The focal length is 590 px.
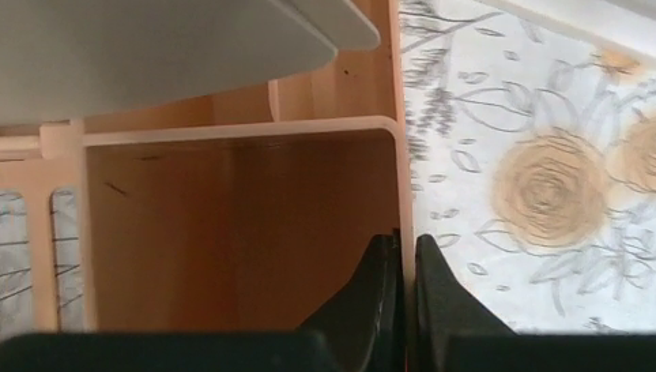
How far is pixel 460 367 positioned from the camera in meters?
0.03

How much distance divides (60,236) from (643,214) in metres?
0.20

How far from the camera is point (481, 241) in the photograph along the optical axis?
19.5 cm

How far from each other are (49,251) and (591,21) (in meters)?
0.20

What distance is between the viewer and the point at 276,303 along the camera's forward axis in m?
0.19

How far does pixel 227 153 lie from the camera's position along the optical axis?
0.629 feet

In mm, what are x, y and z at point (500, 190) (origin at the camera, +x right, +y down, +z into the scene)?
(59, 1, 193)

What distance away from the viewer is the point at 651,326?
0.619 feet

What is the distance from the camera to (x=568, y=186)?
19.0 cm

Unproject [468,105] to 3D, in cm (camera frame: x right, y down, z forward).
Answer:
(4.8, -2.7, 19.3)

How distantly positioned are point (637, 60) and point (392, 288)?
0.443 feet

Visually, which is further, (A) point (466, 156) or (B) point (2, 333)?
(B) point (2, 333)

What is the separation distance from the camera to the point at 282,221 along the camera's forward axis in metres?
0.19

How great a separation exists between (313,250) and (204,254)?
1.34 inches

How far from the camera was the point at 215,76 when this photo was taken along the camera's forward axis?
13.4 centimetres

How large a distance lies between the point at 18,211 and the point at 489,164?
16.2 cm

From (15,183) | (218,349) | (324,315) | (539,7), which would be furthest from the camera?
(15,183)

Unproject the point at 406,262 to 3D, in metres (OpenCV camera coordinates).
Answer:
(0.016, 0.015, 0.115)

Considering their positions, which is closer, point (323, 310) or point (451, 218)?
point (323, 310)

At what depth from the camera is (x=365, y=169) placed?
0.606ft

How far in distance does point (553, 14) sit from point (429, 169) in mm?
65

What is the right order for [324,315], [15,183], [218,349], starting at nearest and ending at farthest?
1. [218,349]
2. [324,315]
3. [15,183]

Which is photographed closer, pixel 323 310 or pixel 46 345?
pixel 46 345
